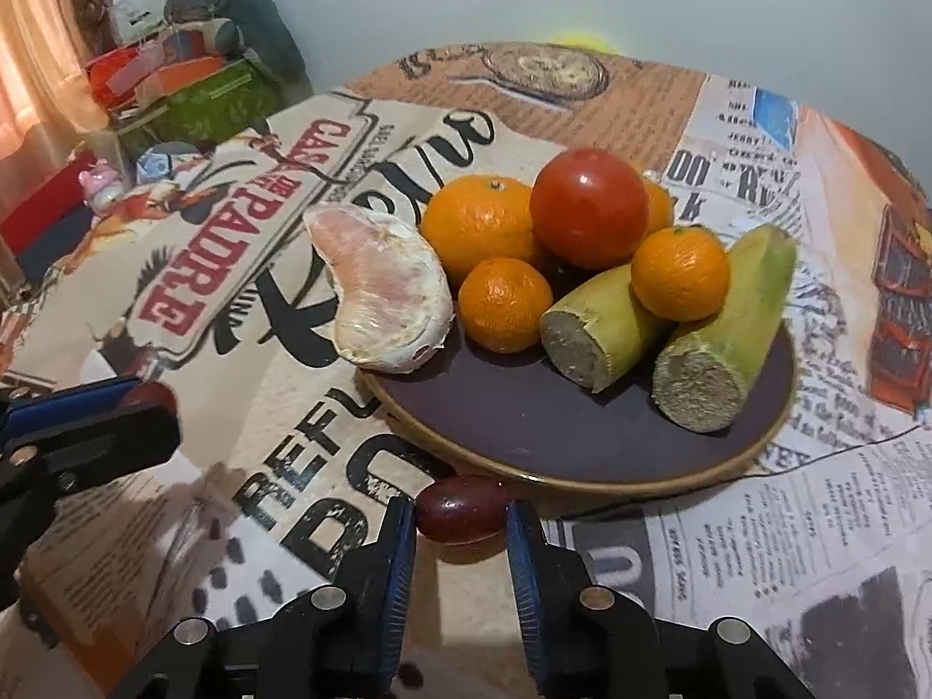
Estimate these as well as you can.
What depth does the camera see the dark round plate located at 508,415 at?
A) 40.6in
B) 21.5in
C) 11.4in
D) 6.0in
D) 6.0in

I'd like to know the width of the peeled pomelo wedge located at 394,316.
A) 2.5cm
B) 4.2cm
B) 4.2cm

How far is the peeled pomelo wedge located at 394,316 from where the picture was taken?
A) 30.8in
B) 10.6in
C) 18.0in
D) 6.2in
D) 6.2in

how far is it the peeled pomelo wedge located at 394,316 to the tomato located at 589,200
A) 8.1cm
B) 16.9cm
A) 8.1cm

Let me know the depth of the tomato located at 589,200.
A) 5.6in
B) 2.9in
A) 5.6in

